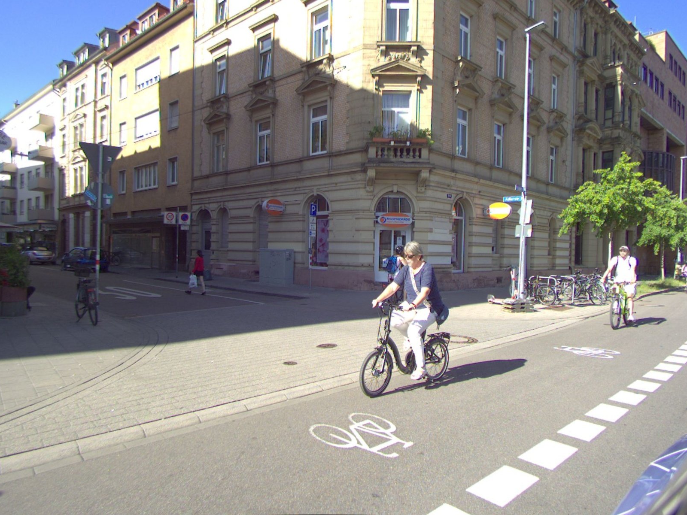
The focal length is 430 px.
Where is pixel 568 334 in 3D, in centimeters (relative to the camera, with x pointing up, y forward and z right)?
(-148, 881, 450)

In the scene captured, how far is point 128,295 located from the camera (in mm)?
13597

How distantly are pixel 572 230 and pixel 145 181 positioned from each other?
2731 cm

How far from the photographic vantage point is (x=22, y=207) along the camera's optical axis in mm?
44383

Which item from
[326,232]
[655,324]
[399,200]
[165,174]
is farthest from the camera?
[165,174]

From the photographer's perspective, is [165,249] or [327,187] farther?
[165,249]

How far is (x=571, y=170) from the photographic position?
2515 centimetres

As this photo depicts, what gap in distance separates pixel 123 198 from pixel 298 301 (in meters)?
21.5

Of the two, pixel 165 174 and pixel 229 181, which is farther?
pixel 165 174

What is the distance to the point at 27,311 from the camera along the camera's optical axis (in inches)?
356

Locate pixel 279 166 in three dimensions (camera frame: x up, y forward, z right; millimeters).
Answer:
(3945, 19105, -2918)

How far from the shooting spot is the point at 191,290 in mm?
15703

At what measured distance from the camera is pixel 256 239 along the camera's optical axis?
2034 cm

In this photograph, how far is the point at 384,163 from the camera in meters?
15.3

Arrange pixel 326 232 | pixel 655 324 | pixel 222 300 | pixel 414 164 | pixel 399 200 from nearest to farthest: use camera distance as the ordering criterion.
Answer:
pixel 655 324, pixel 222 300, pixel 414 164, pixel 326 232, pixel 399 200

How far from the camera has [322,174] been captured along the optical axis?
17.3 m

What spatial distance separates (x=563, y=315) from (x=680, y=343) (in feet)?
11.4

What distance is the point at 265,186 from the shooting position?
19645 millimetres

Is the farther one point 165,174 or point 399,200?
point 165,174

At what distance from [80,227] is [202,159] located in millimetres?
16971

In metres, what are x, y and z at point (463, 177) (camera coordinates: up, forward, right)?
(3.15, 17.65, 4.89)

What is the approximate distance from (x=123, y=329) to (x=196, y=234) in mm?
16100

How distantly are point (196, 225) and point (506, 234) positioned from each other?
1613 centimetres
